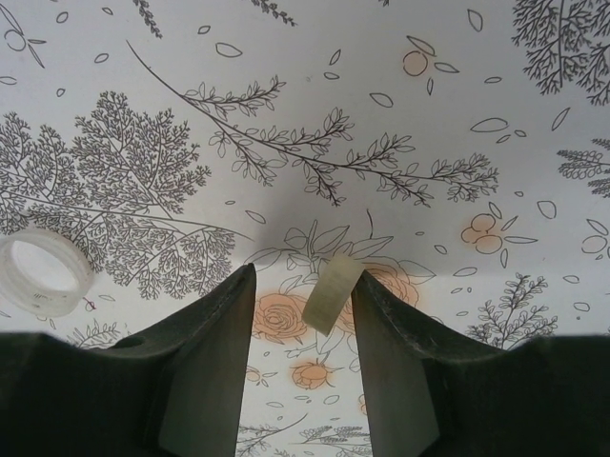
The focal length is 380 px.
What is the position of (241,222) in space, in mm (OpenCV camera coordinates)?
(-26, -2, 148)

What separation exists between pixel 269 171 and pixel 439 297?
8.7cm

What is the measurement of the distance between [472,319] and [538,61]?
101 mm

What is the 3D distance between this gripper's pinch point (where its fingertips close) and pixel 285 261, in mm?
10

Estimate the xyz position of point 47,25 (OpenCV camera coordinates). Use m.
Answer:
(-0.085, -0.066, 0.121)

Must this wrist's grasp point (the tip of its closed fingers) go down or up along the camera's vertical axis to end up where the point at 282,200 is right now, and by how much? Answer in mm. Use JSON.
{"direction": "up", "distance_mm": 29}

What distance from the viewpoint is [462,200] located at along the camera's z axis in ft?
0.440

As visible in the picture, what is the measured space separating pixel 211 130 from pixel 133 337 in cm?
7.8

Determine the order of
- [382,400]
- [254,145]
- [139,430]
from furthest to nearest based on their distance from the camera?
1. [254,145]
2. [382,400]
3. [139,430]

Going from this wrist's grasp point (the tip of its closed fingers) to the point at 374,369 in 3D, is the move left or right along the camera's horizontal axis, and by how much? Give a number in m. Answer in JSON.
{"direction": "right", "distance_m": 0.019}

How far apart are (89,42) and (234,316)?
0.102 metres

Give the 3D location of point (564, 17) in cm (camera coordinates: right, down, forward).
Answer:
(7.3, -5.9, 10.5)

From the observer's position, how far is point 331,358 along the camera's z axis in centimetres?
17.9

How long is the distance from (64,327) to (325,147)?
164 millimetres

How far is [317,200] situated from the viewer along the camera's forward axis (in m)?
0.140

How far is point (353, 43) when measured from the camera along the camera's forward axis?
0.114 m

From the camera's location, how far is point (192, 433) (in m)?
0.071

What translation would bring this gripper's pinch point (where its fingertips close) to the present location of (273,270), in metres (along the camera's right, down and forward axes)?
(-0.012, -0.001, 0.009)

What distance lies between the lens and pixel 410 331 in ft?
0.270

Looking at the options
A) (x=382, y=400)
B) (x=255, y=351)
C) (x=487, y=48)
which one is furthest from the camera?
(x=255, y=351)

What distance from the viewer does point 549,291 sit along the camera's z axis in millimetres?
148

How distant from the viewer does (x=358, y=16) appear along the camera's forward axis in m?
0.110

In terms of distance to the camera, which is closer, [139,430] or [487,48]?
[139,430]

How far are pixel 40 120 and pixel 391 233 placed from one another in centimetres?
13.7

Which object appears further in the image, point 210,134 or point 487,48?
point 210,134

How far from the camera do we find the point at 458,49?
11.2cm
